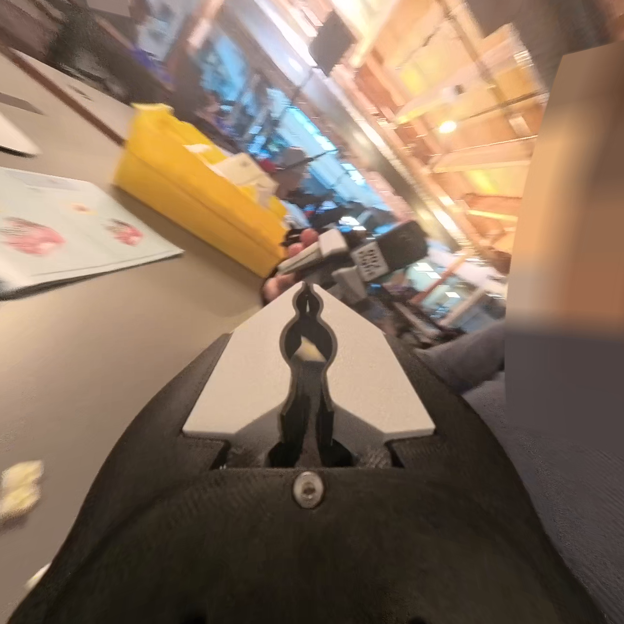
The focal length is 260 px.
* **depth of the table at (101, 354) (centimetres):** 16.2
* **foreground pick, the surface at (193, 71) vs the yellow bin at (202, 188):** yellow bin at (202, 188)
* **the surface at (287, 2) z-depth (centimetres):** 416.3
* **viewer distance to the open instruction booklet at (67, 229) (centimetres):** 22.0
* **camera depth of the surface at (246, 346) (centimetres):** 9.0
